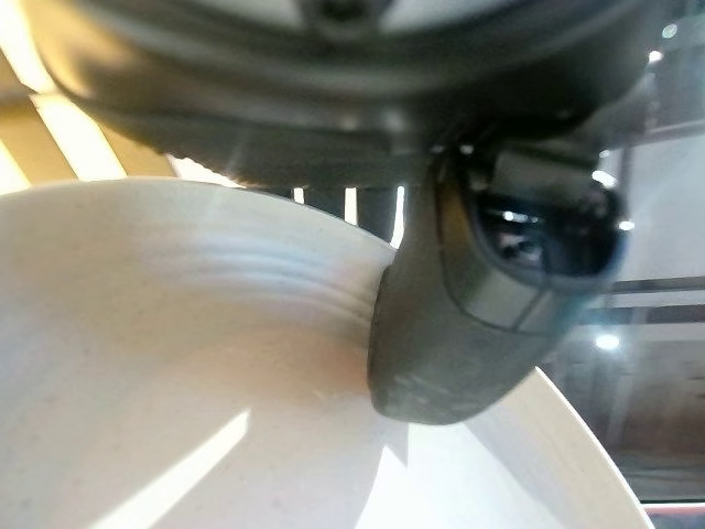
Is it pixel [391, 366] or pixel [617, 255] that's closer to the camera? Should be pixel [617, 255].
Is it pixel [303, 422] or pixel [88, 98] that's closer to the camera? Should be pixel [88, 98].
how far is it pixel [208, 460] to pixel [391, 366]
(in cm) Straight line: 6cm.
